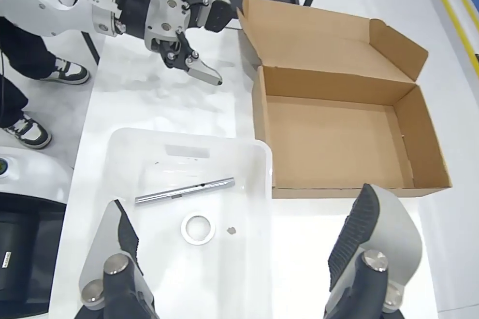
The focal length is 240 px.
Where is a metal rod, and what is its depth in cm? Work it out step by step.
Location: (184, 191)
Edges: (135, 202), (234, 181)
Apparent size = √((234 − 135)² + (202 − 181)²) = 101 px
Actual size ≈ 14.7 cm
Depth = focal length × actual size / apparent size = 240 × 14.7 / 101 = 34.9 cm
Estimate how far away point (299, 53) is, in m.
0.43
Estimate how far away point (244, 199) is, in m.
0.37
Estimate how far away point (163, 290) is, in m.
0.31
